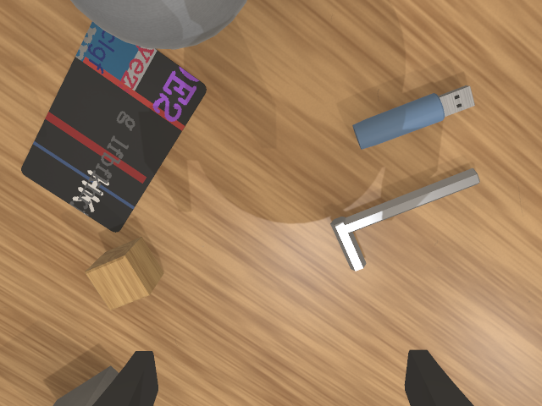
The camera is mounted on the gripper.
Estimate the camera's range to the plug located at x=412, y=117. I need it in cm. Roughly is fine. Leave out the unit.
Answer: 16
depth from camera for the hex key located at x=394, y=209
I need it in cm. Roughly is fine. Leave out the unit.
Answer: 18
What distance is the card located at x=111, y=126 from the camera at? I need it in cm. Roughly is fine. Leave out the unit.
Answer: 18
